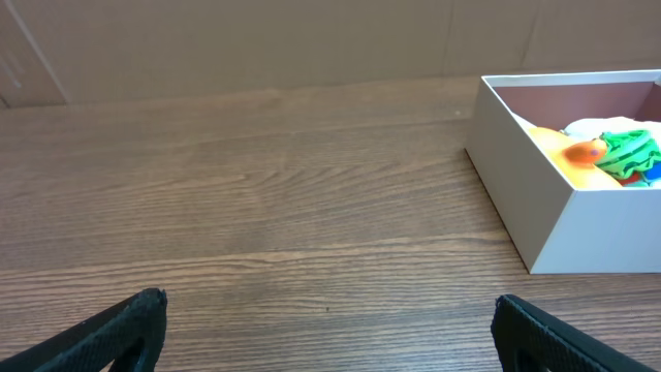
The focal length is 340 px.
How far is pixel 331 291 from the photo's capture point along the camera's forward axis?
27.3 centimetres

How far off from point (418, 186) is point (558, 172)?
0.496ft

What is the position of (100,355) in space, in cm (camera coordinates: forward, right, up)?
(6.9, -4.8, -3.5)

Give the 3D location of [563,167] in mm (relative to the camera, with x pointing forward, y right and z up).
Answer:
(287, 199, 16)

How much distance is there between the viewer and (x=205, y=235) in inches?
12.89

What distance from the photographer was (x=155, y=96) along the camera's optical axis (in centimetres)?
59.0

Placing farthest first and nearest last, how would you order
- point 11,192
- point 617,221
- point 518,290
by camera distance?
point 11,192 → point 518,290 → point 617,221

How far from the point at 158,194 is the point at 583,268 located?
42.0cm

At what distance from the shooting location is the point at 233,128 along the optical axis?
48.9 centimetres

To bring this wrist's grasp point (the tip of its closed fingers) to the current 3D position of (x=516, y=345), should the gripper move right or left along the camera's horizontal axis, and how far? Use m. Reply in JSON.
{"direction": "right", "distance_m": 0.048}

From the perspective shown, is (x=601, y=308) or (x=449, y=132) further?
(x=449, y=132)

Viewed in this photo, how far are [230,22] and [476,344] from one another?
535mm

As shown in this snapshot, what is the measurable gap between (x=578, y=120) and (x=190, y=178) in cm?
46.5

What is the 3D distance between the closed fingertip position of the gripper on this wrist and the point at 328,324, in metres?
0.170

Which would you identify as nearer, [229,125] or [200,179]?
[200,179]

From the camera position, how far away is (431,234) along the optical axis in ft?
1.035

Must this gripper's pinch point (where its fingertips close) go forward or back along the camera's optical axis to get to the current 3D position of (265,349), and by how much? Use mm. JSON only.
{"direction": "forward", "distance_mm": 143}

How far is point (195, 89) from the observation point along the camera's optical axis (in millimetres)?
587

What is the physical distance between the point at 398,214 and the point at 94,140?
44.8 centimetres

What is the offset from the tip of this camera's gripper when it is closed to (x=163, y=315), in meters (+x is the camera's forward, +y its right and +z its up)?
(0.001, -0.048, -0.003)

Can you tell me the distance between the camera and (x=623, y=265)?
0.871 ft

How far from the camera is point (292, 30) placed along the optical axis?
53.5 cm

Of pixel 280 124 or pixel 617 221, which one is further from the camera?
pixel 280 124

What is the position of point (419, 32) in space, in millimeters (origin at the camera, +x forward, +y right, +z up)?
(553, 145, 256)

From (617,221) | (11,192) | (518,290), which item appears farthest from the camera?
(11,192)

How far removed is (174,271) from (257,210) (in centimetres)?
9.8

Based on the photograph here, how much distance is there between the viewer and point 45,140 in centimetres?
49.1
